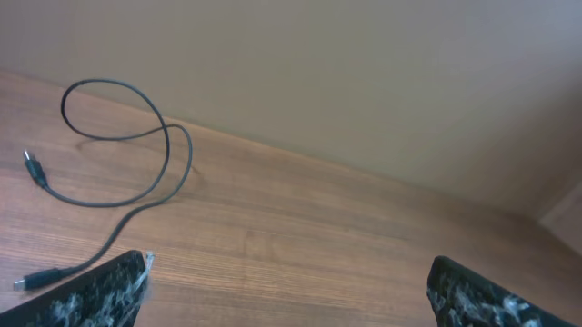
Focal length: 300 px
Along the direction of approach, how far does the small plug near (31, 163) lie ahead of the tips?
roughly 23.3 cm
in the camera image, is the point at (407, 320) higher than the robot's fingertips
no
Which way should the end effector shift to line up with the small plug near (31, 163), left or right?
left
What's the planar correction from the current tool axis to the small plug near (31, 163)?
left 30.1 cm and down 7.5 cm
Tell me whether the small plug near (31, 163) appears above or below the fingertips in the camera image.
above
